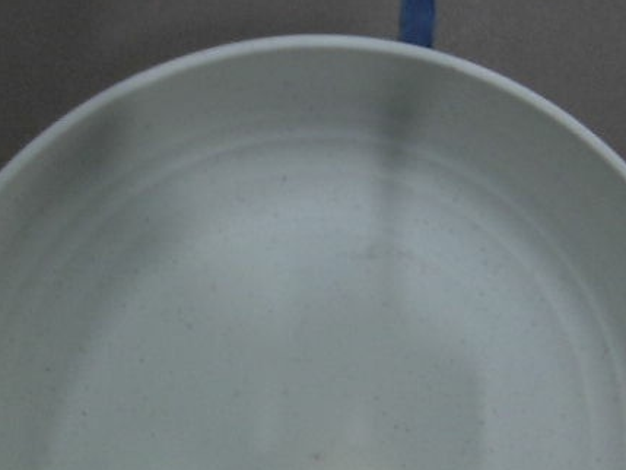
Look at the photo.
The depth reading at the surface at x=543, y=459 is twenty centimetres.
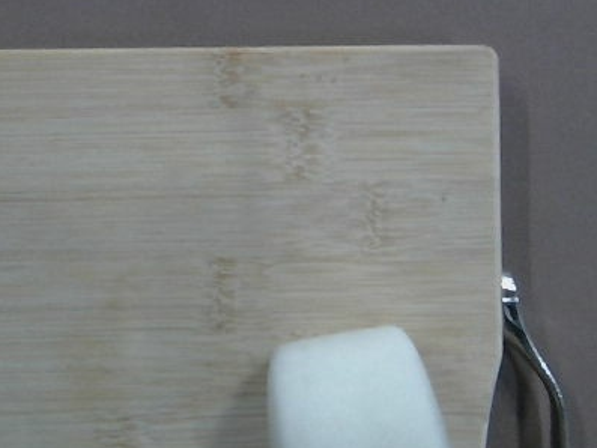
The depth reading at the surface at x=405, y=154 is eighteen centimetres.
